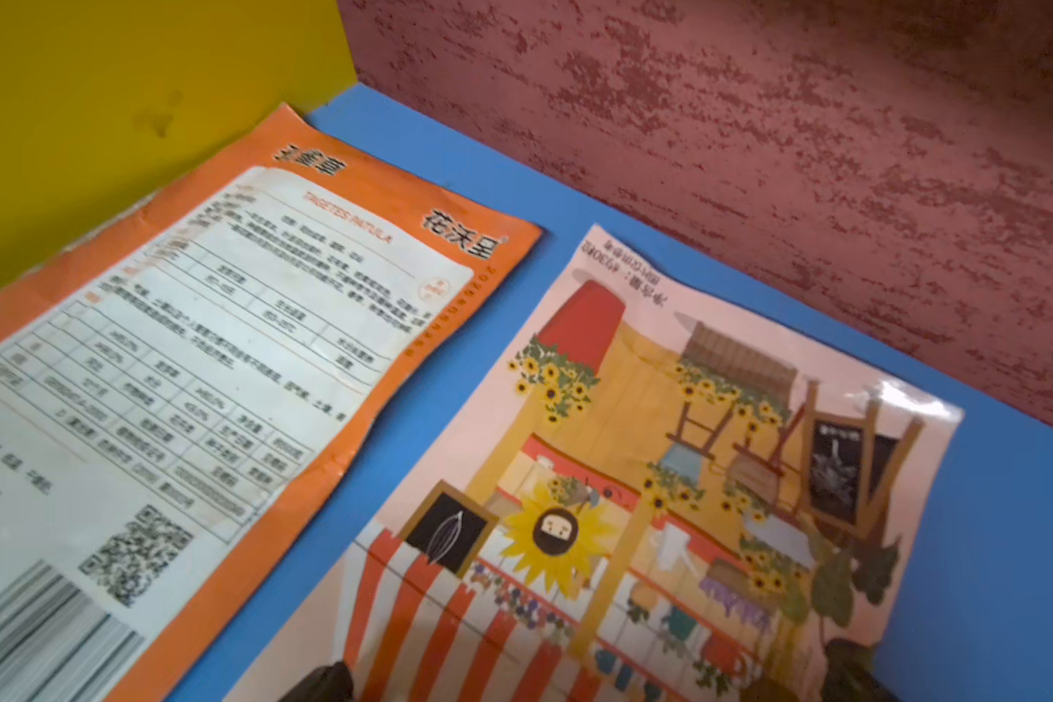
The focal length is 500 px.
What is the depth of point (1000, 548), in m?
0.126
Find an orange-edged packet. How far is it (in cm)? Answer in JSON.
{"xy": [123, 427], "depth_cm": 12.0}
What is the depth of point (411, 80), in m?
0.355
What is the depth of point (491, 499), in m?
0.120
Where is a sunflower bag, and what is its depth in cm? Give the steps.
Pixel: (649, 522)
Opposite edges: (375, 515), (825, 663)
Apparent size = √((825 - 375)² + (663 - 515)²) = 474 px
Actual size ≈ 10.5 cm
Distance = focal length · actual size / apparent size = 500 · 10.5 / 474 = 11.1 cm
